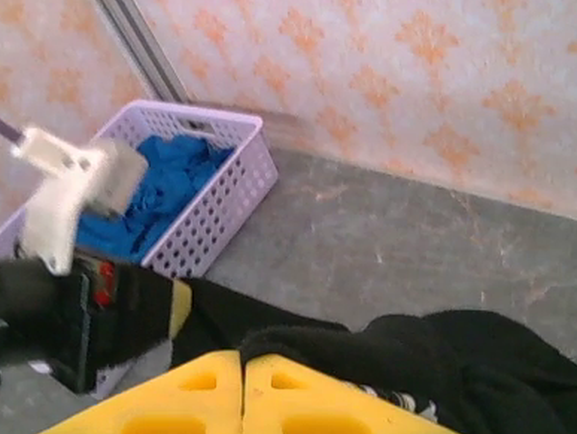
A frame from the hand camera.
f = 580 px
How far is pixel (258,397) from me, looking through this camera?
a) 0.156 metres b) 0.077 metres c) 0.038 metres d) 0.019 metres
b
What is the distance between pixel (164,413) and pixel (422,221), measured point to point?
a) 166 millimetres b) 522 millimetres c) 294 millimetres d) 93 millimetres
b
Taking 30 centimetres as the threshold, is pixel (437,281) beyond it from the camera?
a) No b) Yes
b
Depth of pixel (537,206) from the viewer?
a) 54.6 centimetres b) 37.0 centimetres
a
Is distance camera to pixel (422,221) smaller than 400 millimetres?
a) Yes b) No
b
